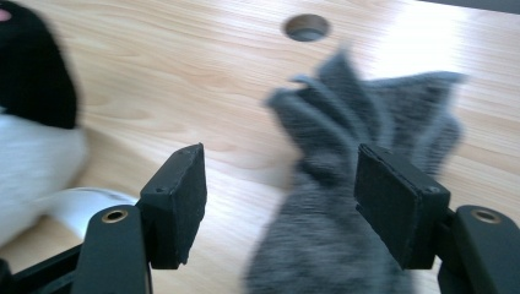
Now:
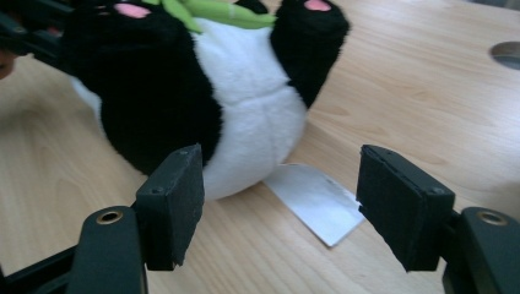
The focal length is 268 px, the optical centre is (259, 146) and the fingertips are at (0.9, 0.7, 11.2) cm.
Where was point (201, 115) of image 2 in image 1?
out of view
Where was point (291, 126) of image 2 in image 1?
[31, 157]
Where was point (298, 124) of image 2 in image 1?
[47, 150]
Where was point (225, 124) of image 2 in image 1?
out of view
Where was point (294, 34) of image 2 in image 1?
out of view
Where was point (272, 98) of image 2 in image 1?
out of view
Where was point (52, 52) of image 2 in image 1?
out of view
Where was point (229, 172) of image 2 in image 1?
out of view
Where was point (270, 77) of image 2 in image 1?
out of view
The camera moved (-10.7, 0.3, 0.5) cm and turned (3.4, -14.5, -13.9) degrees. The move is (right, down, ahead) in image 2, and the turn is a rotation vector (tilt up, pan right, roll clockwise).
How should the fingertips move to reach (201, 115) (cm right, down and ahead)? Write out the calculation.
In image 1: out of view, so can't triangulate
Estimated depth ~ 13.6 cm
Right of the camera = (x - centre x) * depth / focal length = (201 - 259) * 13.6 / 268 = -2.9 cm
Down from the camera = (y - centre y) * depth / focal length = (115 - 146) * 13.6 / 268 = -1.6 cm
From the fingertips = (right, down, depth) - fingertips = (-2.9, -1.6, 13.6) - (0.9, 0.7, 11.2) = (-3.8, -2.3, 2.4) cm
Between the fingers? no
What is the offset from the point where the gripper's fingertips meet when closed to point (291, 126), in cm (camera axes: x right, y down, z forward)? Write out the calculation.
In image 1: (31, 157)
Lens distortion: small
Corrected for the turn = (31, 157) rotated by (-3.4, 14.5, 13.9) degrees = (130, 131)
Disparity in x = 130 - 291 = -161 px
Pixels from centre = 130 - 259 = -129 px
Depth = (focal length * move right - pixels from centre * move ahead) / disparity = (268 * (-10.7) - (-129) * 0.5) / (-161) = (-2867.6 - (-64.5)) / (-161) = -2803.1 / (-161) = 17.4 cm
Right of the camera = (x - centre x) * depth / focal length = (291 - 259) * 17.4 / 268 = 2.1 cm
Down from the camera = (y - centre y) * depth / focal length = (126 - 146) * 17.4 / 268 = -1.3 cm
From the fingertips = (right, down, depth) - fingertips = (2.1, -1.3, 17.4) - (0.9, 0.7, 11.2) = (1.2, -2.0, 6.2) cm
Between the fingers? no
